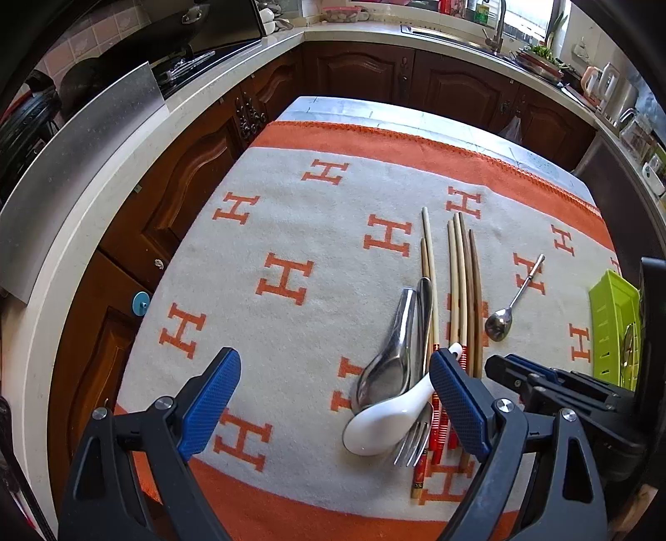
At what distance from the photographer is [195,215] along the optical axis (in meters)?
0.40

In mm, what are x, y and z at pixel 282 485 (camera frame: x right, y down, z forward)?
(-39, 160, 153)

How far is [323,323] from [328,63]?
84.4cm

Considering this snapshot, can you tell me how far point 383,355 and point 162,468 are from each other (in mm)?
160

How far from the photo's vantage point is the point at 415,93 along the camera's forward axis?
641 millimetres

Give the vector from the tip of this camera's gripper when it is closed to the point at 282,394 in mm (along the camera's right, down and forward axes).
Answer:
(-39, 54, 58)

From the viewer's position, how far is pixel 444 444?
164 millimetres

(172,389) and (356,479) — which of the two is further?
(172,389)

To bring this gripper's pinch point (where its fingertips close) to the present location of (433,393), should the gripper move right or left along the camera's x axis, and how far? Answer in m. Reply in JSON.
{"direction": "right", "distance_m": 0.079}

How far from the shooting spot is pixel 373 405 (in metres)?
0.17

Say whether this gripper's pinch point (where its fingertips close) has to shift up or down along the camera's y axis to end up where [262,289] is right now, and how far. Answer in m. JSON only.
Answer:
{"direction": "up", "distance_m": 0.028}

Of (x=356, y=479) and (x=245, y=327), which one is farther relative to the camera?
(x=245, y=327)

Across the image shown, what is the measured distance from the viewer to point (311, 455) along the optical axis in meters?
0.17

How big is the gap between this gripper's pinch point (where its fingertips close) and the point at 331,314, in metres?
0.09

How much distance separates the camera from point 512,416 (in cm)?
6.3

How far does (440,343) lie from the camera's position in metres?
0.20

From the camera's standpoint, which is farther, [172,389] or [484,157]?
[484,157]

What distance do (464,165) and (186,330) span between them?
15.77 inches

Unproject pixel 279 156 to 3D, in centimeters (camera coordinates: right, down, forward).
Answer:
(-7.1, -17.1, 31.4)

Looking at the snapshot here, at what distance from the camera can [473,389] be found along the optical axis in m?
0.08

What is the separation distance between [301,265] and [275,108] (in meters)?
0.57

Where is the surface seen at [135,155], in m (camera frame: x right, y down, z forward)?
(-0.234, -0.151, 0.209)

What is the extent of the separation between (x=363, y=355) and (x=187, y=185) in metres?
0.38

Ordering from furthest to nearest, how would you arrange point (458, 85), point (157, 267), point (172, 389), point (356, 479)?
point (458, 85), point (157, 267), point (172, 389), point (356, 479)

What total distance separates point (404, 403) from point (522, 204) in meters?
0.31

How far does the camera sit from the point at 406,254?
24.1 centimetres

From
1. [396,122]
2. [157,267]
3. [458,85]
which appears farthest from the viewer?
[458,85]
